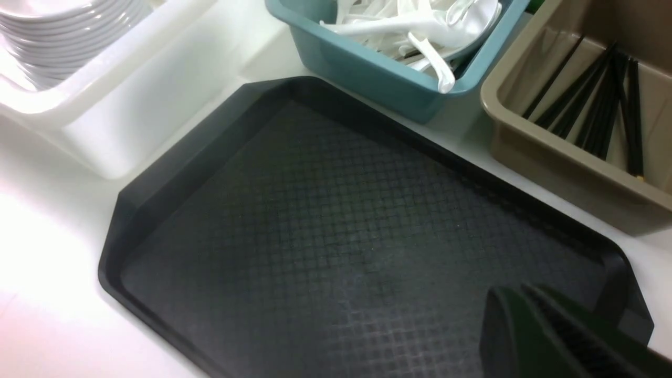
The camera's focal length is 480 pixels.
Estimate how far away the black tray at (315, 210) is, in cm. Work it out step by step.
Actual size ≈ 44.1 cm
Edge pixels: (109, 227), (588, 227)
Size in the image = 588 - 109 = 479 px
Depth = focal length · actual size / size in the image = 480 · 44.1 / 479 = 44.2 cm
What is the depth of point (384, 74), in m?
0.463
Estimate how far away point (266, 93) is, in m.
0.510
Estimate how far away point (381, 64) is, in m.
0.442
